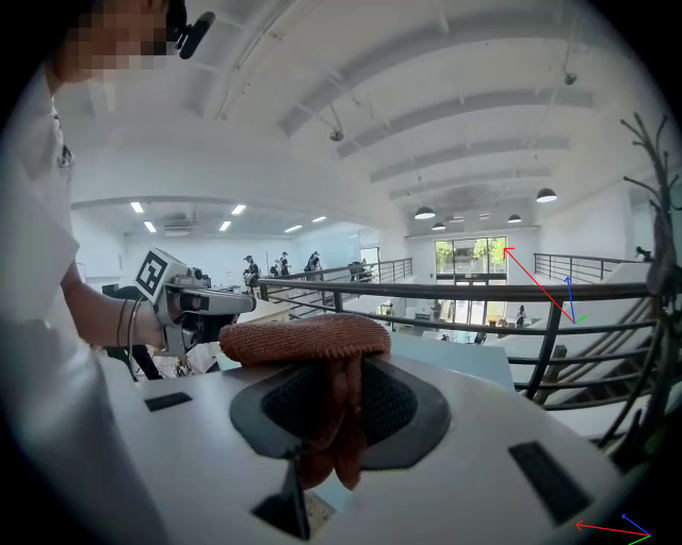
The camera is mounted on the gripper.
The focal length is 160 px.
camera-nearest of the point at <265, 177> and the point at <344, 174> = point at <265, 177>
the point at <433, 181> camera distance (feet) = 14
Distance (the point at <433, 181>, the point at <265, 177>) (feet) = 16
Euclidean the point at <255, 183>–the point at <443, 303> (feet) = 26
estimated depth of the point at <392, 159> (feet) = 12
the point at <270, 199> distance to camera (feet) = 8
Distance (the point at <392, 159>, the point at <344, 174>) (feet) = 4
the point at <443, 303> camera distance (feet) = 21
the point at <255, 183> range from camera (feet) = 7
